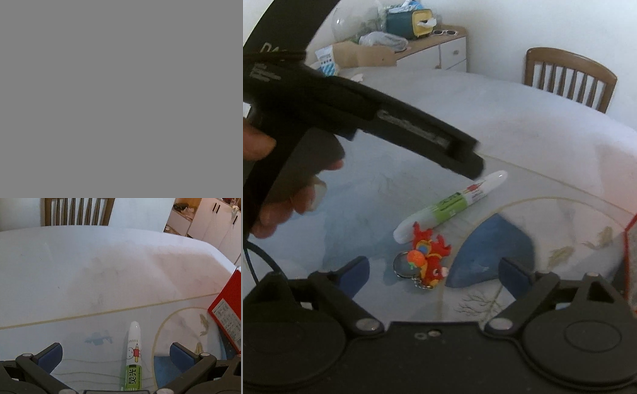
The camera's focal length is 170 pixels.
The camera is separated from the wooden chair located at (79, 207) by 37.0 inches.
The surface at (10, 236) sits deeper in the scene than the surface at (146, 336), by 4.1 inches.
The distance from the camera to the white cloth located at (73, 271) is 11.3 inches.
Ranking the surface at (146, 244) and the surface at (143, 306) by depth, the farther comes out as the surface at (146, 244).
